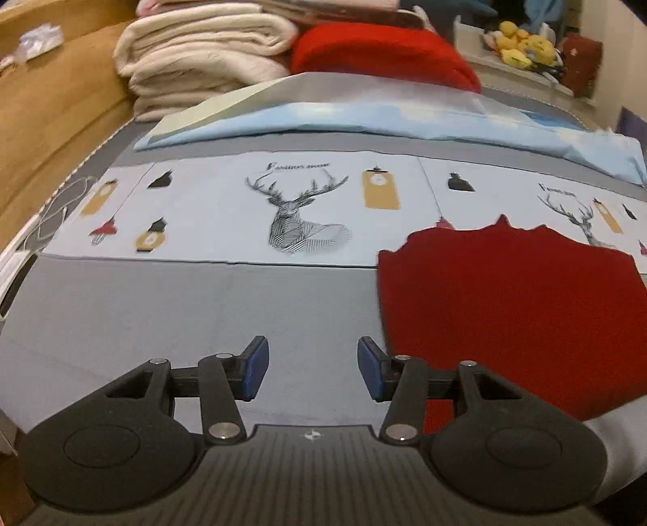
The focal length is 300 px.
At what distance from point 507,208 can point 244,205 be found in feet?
1.64

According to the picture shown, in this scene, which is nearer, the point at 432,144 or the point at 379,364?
the point at 379,364

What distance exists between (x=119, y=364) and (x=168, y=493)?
37.2 centimetres

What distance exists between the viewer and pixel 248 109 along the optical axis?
71.5 centimetres

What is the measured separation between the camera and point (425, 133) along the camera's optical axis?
0.67 metres

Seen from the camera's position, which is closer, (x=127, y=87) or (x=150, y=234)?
(x=150, y=234)

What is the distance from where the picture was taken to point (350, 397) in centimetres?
29.7

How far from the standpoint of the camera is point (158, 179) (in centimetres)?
59.4

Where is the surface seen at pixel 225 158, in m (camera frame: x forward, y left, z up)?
(0.627, 0.202, 0.250)

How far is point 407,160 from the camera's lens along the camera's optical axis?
0.60 meters

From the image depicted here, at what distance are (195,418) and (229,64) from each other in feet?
2.80

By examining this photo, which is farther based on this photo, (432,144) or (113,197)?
(432,144)

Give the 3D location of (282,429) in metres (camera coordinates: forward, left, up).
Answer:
(0.061, 0.007, -0.036)

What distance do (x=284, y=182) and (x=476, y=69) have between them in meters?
1.20

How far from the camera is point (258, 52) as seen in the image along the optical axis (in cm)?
70.9

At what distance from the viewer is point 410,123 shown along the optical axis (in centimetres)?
69.6

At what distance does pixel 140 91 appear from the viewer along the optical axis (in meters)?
0.76

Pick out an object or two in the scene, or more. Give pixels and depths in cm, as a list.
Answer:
- grey bed cover (161, 316): 37.0 cm
- red knitted garment (509, 316): 33.4 cm
